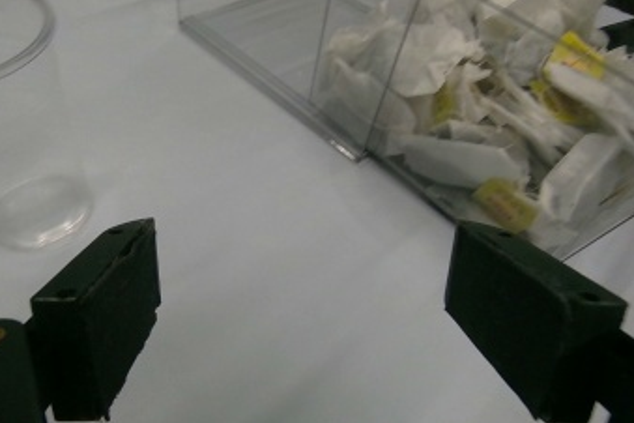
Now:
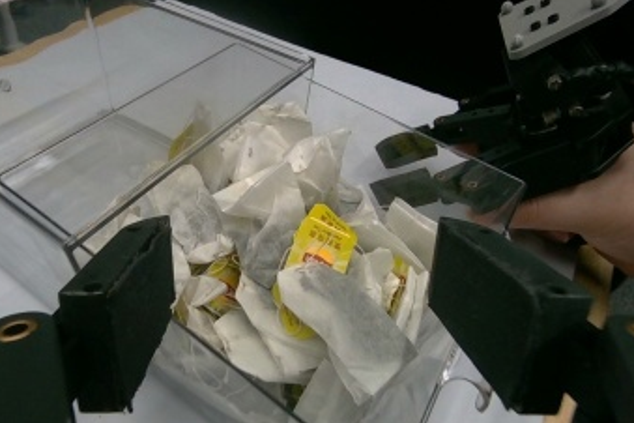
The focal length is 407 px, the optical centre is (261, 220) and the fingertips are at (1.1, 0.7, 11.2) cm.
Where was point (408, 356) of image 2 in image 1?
out of view
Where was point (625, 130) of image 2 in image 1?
out of view
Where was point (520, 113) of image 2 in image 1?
out of view
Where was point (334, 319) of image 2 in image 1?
[611, 94]
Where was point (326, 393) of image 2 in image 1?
[589, 159]
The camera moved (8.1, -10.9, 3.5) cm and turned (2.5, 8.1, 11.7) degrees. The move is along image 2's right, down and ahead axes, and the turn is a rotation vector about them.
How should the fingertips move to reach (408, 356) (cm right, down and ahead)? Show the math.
Match in image 1: out of view, so can't triangulate
Depth by eye ~ 15.3 cm
Right of the camera = (x - centre x) * depth / focal length = (408 - 261) * 15.3 / 407 = 5.5 cm
Down from the camera = (y - centre y) * depth / focal length = (356 - 220) * 15.3 / 407 = 5.1 cm
From the fingertips = (right, down, depth) - fingertips = (5.5, 5.1, 15.3) - (1.1, 0.7, 11.2) = (4.4, 4.4, 4.1) cm
Would closing now pinch that exact spot? no
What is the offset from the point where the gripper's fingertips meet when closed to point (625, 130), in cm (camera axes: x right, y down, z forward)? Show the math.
Match in image 1: out of view, so can't triangulate
Depth by eye ~ 21.0 cm
Right of the camera ~ 19.0 cm
Down from the camera ~ -4.7 cm
From the fingertips = (right, down, depth) - fingertips = (19.0, -4.7, 21.0) - (1.1, 0.7, 11.2) = (17.9, -5.4, 9.8) cm
Would closing now pinch that exact spot? no
